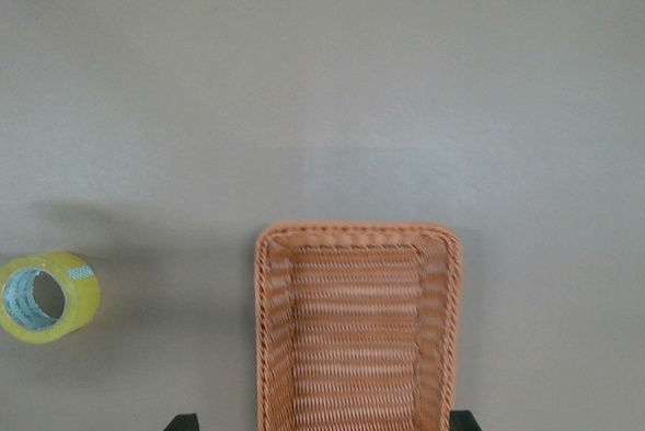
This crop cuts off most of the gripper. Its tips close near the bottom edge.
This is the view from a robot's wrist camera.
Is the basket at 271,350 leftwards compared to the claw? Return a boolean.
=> true
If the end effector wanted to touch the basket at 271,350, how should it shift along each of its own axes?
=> 8.8 cm left; 8.8 cm down; 35.7 cm forward
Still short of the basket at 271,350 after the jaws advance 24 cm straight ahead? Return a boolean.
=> true
